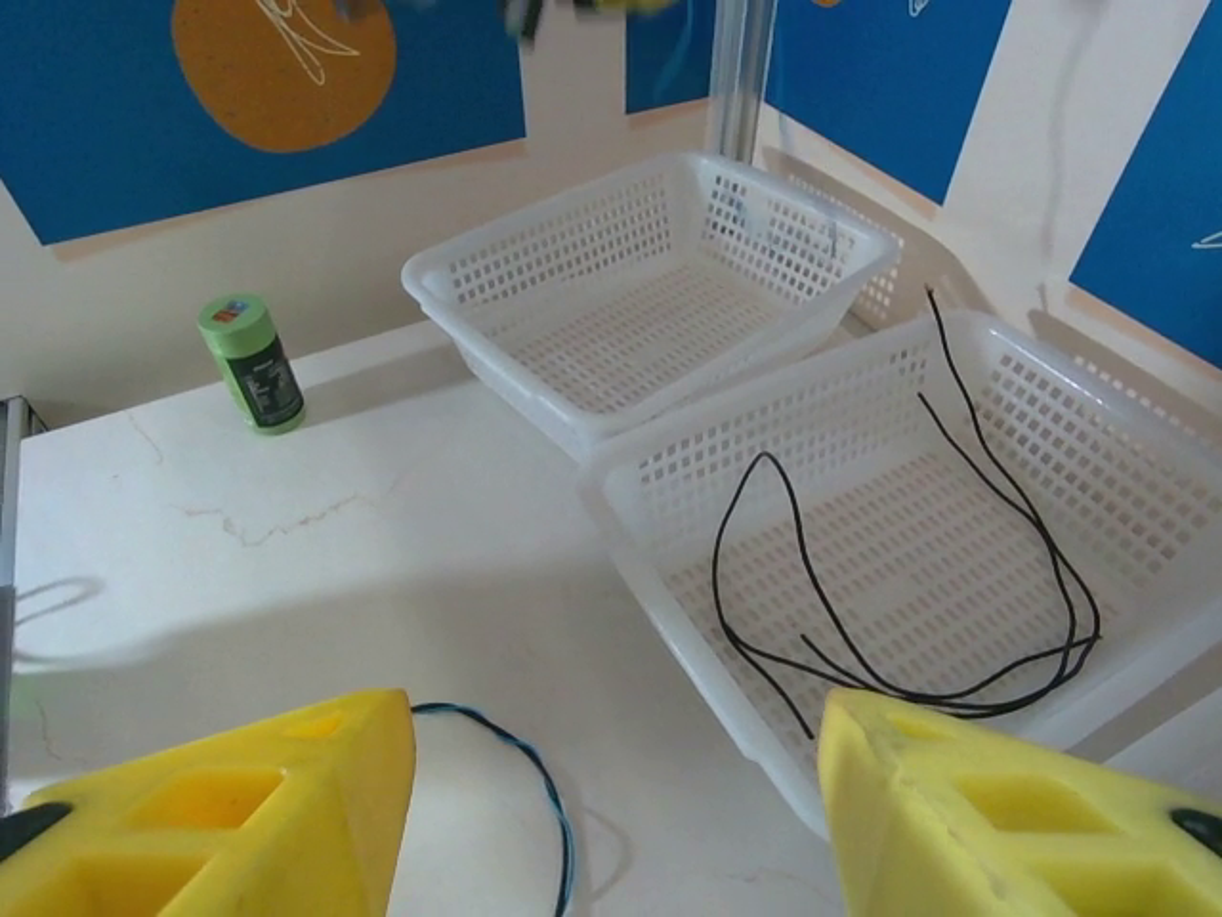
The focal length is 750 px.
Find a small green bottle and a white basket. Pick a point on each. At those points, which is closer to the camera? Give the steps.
Small green bottle: pixel (235, 323), depth ≈ 54.6 cm
White basket: pixel (684, 272), depth ≈ 76.6 cm
Depths: 54.6 < 76.6
Closer to the camera: small green bottle
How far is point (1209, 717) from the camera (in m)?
0.335
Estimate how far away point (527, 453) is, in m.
0.599
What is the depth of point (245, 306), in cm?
55.6
